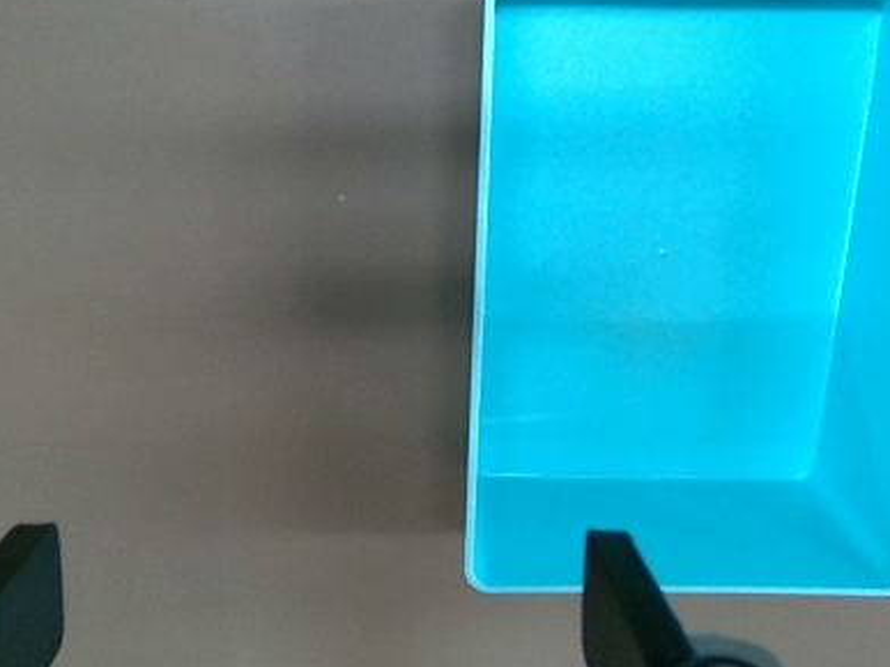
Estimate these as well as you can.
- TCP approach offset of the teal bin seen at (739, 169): 14.1 inches
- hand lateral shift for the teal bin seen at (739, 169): 8.5 inches to the right
